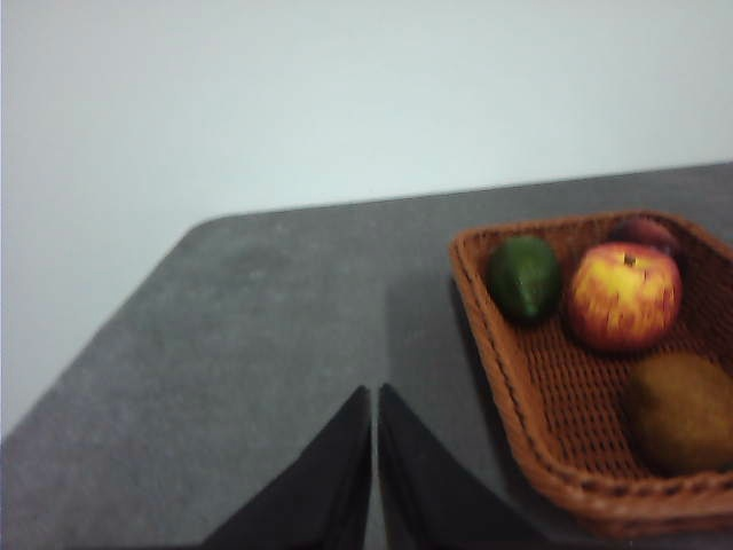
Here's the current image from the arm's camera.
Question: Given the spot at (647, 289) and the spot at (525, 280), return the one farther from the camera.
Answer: the spot at (525, 280)

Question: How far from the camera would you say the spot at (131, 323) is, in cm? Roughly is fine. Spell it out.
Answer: forty-nine centimetres

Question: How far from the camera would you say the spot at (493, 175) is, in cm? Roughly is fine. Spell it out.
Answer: seventy-three centimetres

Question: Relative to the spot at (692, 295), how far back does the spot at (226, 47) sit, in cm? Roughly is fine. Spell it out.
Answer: twenty-six centimetres

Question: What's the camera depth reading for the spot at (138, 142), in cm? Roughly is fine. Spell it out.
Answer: seventy centimetres

